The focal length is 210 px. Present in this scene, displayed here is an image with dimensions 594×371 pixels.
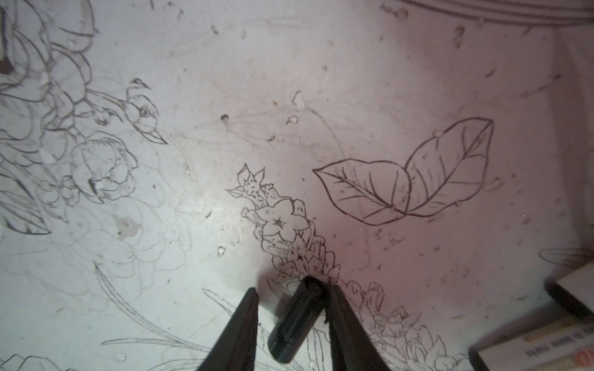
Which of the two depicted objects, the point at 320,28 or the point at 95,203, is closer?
the point at 320,28

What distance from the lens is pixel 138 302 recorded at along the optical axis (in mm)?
105

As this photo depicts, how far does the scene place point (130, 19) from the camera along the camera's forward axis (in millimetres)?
77

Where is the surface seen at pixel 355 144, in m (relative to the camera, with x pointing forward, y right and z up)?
(0.081, 0.025, 0.013)

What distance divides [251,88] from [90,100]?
67mm

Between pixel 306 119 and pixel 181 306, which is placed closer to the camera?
pixel 306 119

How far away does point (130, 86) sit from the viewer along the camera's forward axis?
0.08m

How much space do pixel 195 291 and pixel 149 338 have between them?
0.134ft

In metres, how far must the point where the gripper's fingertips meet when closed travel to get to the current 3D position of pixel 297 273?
0.01

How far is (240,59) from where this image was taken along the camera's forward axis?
7.7 centimetres

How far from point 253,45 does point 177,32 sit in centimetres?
2.9

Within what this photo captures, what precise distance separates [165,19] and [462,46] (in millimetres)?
105

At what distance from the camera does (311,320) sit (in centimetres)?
9.2

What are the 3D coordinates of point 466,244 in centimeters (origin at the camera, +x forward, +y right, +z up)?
(8.6, 7.2, -2.5)

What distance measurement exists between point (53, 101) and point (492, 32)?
16.8cm

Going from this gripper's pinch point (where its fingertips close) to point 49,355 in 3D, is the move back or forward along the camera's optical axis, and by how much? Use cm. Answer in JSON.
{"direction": "forward", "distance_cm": 2.5}

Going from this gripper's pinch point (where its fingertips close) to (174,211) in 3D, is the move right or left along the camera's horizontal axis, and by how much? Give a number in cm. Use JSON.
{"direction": "left", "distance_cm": 5.1}

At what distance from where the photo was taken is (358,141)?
8.0cm

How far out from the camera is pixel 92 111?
8.6cm

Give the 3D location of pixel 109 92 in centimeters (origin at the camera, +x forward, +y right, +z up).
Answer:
(8.4, -7.3, 3.3)

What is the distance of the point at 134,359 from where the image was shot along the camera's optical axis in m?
0.11

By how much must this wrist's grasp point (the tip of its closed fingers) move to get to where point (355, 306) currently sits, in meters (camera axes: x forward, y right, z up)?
(0.002, 0.031, -0.004)

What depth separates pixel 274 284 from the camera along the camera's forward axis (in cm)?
9.7

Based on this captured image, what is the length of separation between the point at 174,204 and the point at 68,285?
0.250ft
